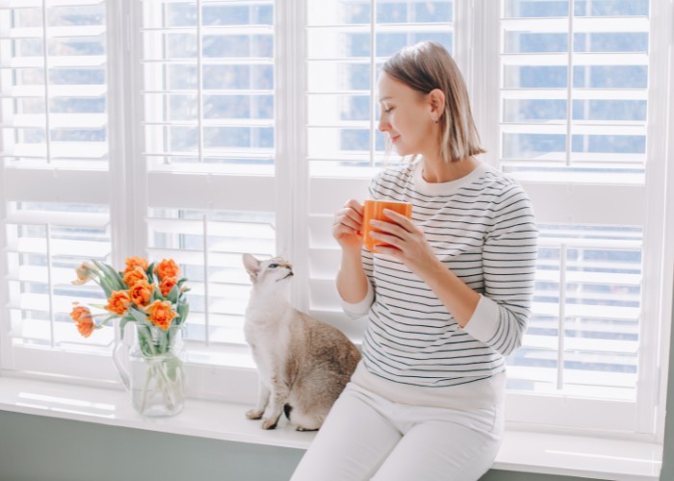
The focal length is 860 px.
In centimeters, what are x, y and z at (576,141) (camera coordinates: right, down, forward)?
(52, -22, 189)

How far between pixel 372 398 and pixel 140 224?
82cm

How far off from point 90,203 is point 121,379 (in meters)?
0.48

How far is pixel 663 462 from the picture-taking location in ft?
5.32

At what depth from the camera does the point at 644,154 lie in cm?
185

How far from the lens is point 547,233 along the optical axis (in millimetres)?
1933

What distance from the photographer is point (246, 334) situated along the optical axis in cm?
201

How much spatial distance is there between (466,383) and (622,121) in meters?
0.65

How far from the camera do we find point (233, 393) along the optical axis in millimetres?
2191

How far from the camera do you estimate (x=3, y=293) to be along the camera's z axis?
92.9 inches

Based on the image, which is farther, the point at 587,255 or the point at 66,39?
the point at 66,39

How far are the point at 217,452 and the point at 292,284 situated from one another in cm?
44

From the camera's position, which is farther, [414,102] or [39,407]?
[39,407]

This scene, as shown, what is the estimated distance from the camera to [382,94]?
5.78 ft

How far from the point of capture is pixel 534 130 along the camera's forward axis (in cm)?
187

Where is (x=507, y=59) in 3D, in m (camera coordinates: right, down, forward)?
(0.37, -0.40, 1.88)

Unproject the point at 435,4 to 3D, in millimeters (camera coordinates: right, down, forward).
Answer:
(225, -539, 1967)

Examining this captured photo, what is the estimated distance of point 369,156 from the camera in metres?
2.00

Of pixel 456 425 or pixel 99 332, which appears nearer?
pixel 456 425

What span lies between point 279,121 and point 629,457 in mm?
1096

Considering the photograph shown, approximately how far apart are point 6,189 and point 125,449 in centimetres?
78
